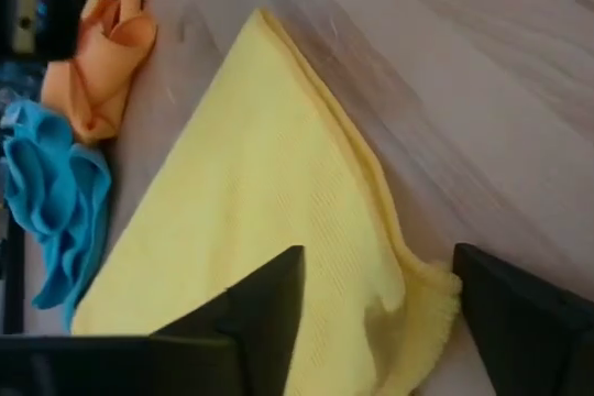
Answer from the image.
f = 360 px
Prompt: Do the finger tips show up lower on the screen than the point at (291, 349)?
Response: no

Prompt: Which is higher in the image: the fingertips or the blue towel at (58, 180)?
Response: the blue towel at (58, 180)

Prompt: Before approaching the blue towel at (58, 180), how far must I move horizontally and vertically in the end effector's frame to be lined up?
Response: left by 27.0 centimeters; down by 3.4 centimeters

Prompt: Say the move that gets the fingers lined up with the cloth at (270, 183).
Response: left by 4.5 centimeters; up by 0.9 centimeters

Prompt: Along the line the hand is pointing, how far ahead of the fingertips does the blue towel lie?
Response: about 20.4 centimeters

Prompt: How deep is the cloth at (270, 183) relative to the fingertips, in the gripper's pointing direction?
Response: about 5.4 centimeters

